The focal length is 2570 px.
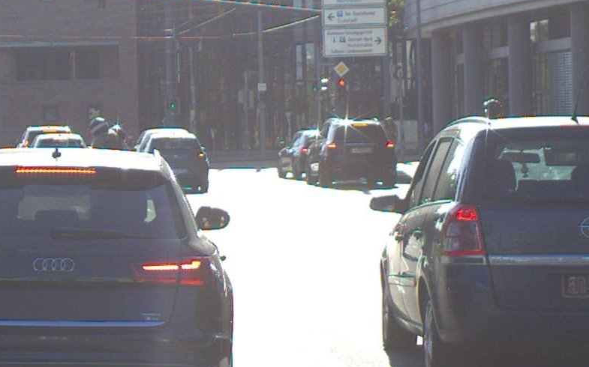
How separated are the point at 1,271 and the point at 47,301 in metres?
0.26

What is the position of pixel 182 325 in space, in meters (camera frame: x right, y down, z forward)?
(-0.53, 0.66, 12.09)

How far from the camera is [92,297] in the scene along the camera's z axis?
12.1m

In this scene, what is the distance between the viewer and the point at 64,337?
12.1 meters

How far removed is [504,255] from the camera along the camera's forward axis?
1457cm

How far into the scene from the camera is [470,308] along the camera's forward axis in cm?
1456

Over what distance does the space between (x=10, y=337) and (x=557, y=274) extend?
372 centimetres

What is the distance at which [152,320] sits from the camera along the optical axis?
39.8 ft

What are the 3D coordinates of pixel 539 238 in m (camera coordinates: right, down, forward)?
(1.37, 0.30, 14.47)

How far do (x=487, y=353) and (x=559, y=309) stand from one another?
1.56 ft

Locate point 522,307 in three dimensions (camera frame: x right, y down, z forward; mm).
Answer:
(1267, 685, 14424)

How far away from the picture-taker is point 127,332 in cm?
1205

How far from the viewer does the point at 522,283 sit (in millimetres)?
14446

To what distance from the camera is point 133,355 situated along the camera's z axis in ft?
39.2

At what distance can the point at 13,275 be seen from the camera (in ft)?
39.5

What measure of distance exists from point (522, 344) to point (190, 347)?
2.92m
